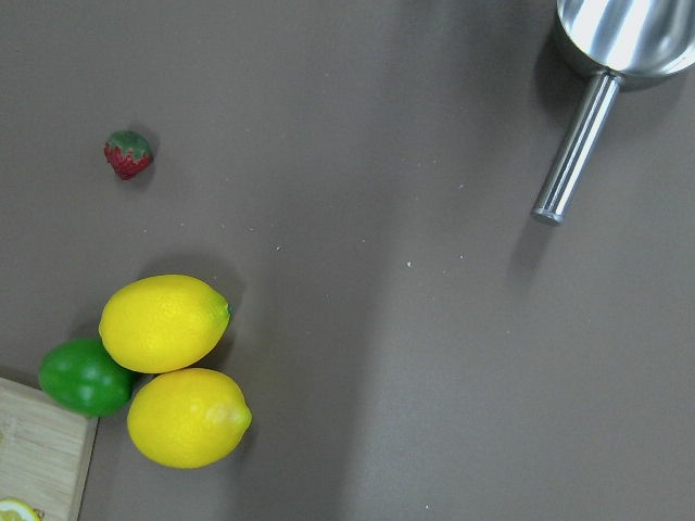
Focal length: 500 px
<question>distance camera pixel (x=226, y=485)
Report lengths in cm.</question>
<answer>38.4 cm</answer>
<question>Please report the distance between the lens and pixel (x=77, y=84). Report lengths in cm.</question>
<answer>39.4 cm</answer>
<question>Order pixel (x=672, y=81) and pixel (x=64, y=441) by distance to the camera: which is closest?</question>
<answer>Pixel (x=672, y=81)</answer>
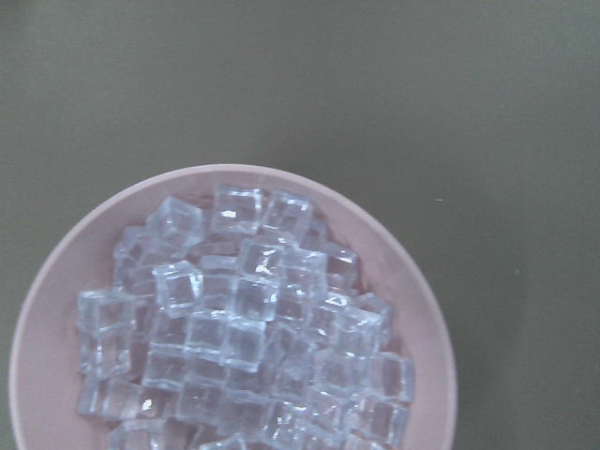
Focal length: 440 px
<question>distance camera pixel (x=122, y=175)
Report lengths in cm.</question>
<answer>29.9 cm</answer>
<question>Please report the distance between the lens and pixel (x=431, y=30). Report lengths in cm.</question>
<answer>30.4 cm</answer>
<question>Order pixel (x=540, y=13) and pixel (x=241, y=269) by distance to the camera: which is closest?</question>
<answer>Pixel (x=241, y=269)</answer>
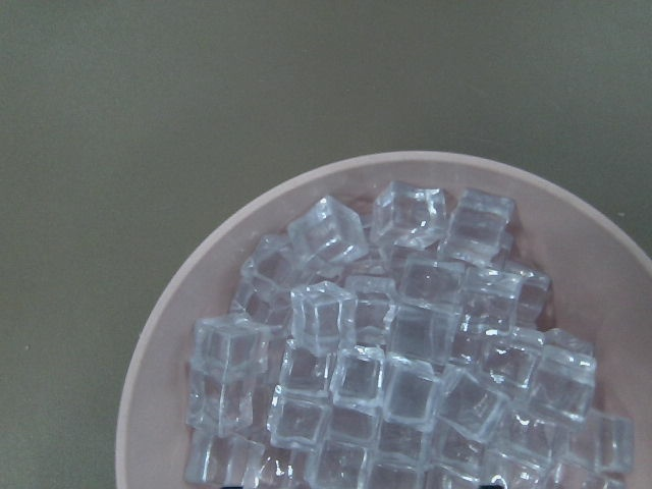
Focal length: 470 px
<question>distance camera pixel (x=497, y=381)
Report lengths in cm.</question>
<answer>19.0 cm</answer>
<question>Please report the distance between the lens and pixel (x=219, y=214). Report lengths in cm.</question>
<answer>26.0 cm</answer>
<question>Order pixel (x=167, y=458) and pixel (x=243, y=60) by distance to the camera: which is closest?</question>
<answer>Pixel (x=167, y=458)</answer>
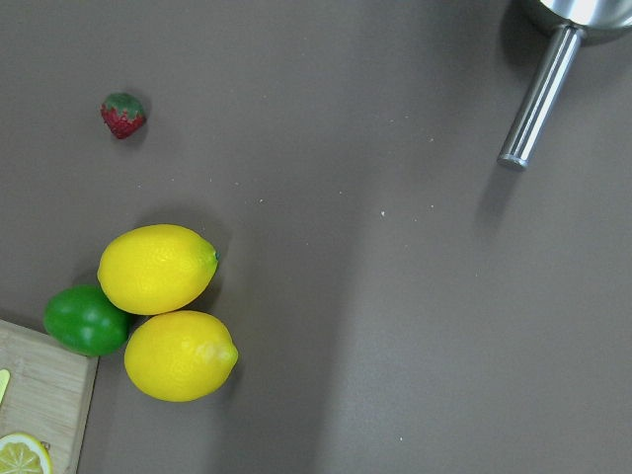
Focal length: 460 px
<question>distance camera pixel (x=108, y=350)
Report lengths in cm.</question>
<answer>35.4 cm</answer>
<question>Please report the distance between the lens and pixel (x=220, y=291). Report lengths in cm.</question>
<answer>37.5 cm</answer>
